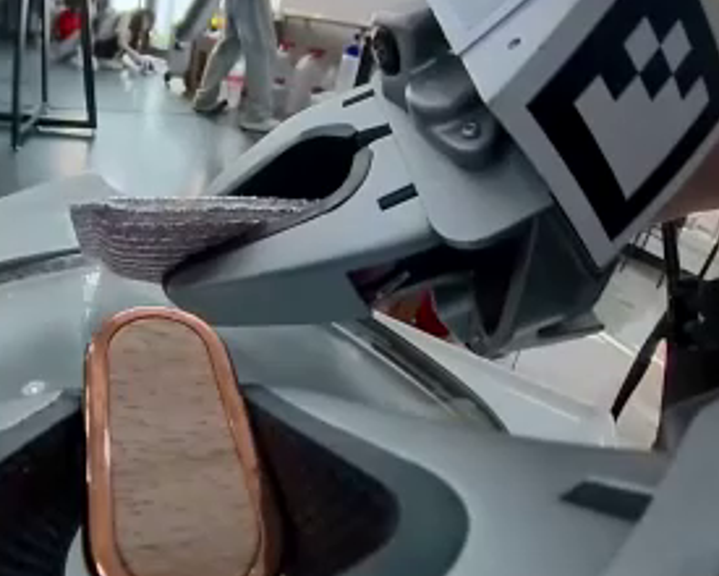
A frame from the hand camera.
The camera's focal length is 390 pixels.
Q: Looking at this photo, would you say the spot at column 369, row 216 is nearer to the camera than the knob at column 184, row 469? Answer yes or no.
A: No.
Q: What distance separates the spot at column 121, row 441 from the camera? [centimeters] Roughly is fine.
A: The spot at column 121, row 441 sits about 8cm away.
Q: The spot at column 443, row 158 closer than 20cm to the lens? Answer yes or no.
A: Yes.
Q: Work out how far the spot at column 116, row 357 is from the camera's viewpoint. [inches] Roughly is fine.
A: 4in, roughly.
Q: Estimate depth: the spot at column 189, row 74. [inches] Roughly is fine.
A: It's about 103in away.
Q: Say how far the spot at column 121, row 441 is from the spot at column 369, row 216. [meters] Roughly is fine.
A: approx 0.09m
